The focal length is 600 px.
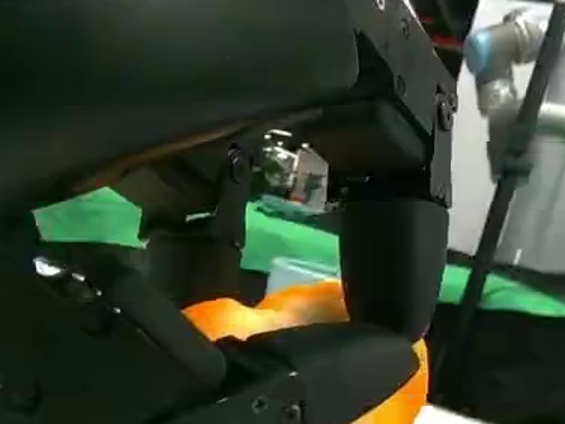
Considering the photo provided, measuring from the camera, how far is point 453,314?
739 mm

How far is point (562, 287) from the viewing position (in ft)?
3.288

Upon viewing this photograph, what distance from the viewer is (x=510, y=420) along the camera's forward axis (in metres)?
0.683

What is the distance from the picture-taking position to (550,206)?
159.0 centimetres

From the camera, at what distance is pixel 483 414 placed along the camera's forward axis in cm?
70.0
